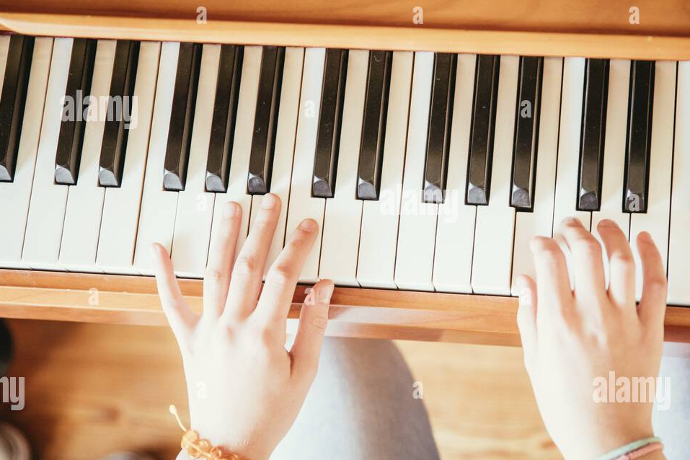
Tell me whether the black piano key at <527, 133> is closer to the camera than the surface at <486, 376>. Write 1 for yes and 0 for no.
1

Give me the depth of the surface at <272, 218>. Give it in cm.
50.9 centimeters

Roughly how far is the orange beaded bracelet at <220, 456> from the black piano key at <527, 133> in the actual scene (cm)?
27.3 centimeters

Of the surface at <610, 204> and the surface at <99, 409>, which lies nearer to the camera?
the surface at <610, 204>

Is distance camera to the orange beaded bracelet at <220, 456> smaller than 81 centimeters? Write 1 for yes and 0 for no.
1

Please determine how far apart the surface at <272, 218> and the surface at <99, 409> are. Give it in cm.
36.6 centimeters

